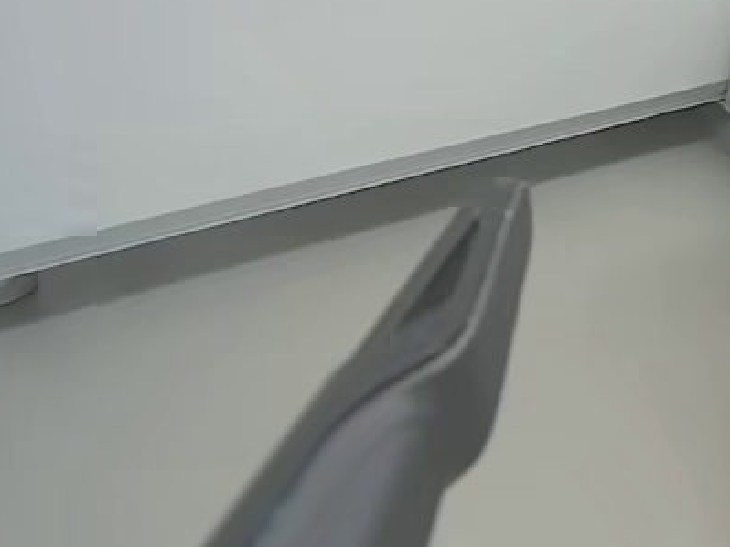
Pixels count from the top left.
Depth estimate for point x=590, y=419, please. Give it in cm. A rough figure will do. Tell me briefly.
Measured from the camera, point x=590, y=419 is 60 cm away.
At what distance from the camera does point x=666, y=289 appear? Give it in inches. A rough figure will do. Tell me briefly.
Looking through the camera, point x=666, y=289 is about 26 in away.
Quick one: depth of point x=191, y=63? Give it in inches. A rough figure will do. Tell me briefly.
From the viewpoint of this photo, point x=191, y=63 is 23 in away.
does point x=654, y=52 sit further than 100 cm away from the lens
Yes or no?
no
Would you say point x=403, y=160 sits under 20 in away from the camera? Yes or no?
no
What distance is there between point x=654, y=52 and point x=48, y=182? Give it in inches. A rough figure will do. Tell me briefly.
Point x=654, y=52 and point x=48, y=182 sit about 17 in from each other.
